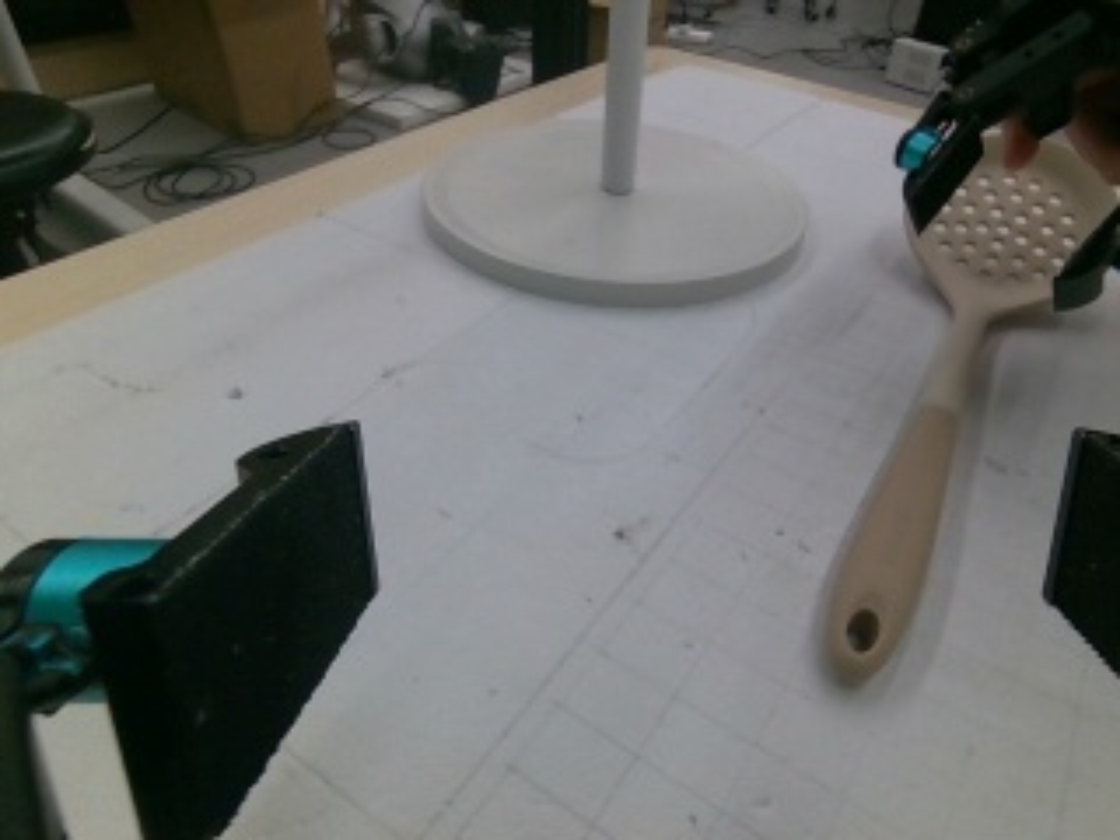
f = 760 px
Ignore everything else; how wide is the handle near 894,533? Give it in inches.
about 0.9 in
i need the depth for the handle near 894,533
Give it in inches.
about 9.2 in
